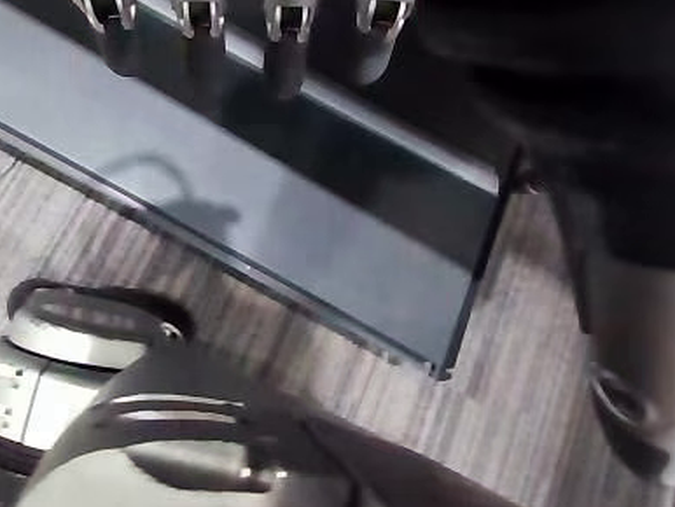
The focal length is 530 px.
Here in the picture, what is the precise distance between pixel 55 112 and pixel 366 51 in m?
0.37

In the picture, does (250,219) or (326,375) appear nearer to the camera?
(250,219)

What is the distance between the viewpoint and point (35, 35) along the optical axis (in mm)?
421

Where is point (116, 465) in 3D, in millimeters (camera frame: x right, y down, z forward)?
(-43, 41, 103)

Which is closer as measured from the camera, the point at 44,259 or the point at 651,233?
the point at 651,233

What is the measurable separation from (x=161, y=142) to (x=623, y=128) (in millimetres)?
434

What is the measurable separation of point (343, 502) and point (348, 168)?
1.408 feet

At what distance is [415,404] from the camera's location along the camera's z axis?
2.201ft

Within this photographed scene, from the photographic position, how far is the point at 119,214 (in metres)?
0.56

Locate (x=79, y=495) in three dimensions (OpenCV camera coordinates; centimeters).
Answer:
(-4.8, 4.5, 9.9)

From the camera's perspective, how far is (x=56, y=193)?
54.0 centimetres

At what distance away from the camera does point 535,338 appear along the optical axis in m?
0.74

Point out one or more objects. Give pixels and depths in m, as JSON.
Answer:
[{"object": "dark shelf board", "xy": [268, 196], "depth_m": 0.485}]

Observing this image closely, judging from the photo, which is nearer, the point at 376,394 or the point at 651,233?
the point at 651,233

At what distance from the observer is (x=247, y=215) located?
18.71 inches

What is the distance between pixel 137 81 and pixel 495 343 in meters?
0.53

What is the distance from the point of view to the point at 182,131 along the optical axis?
1.517ft

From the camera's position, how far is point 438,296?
531mm
